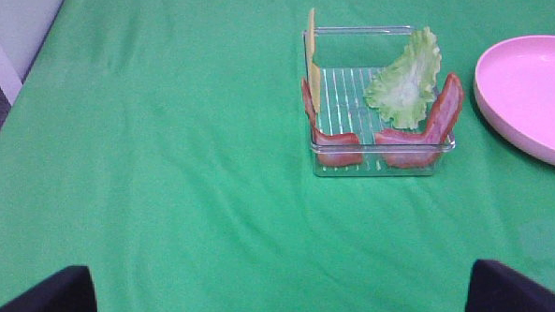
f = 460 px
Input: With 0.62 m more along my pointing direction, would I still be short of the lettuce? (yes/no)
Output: No
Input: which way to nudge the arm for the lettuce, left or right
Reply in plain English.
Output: Right, no doubt.
